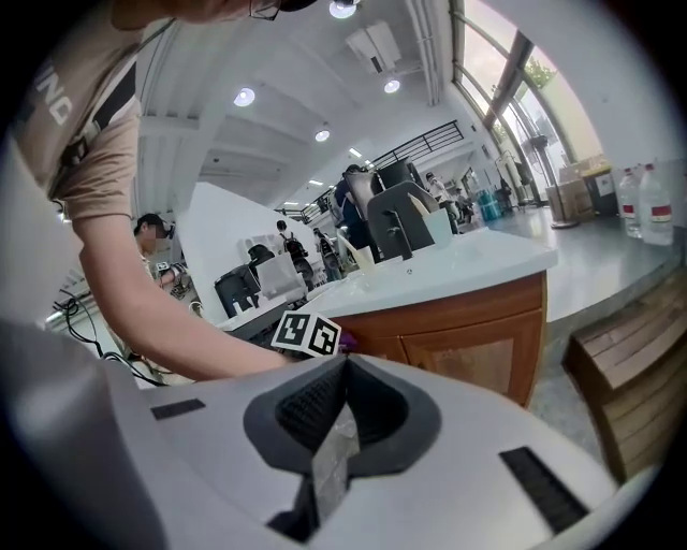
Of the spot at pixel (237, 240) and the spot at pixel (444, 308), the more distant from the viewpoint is the spot at pixel (237, 240).
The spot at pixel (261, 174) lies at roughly 489cm from the camera.
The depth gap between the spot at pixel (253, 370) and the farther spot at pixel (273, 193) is 545cm.
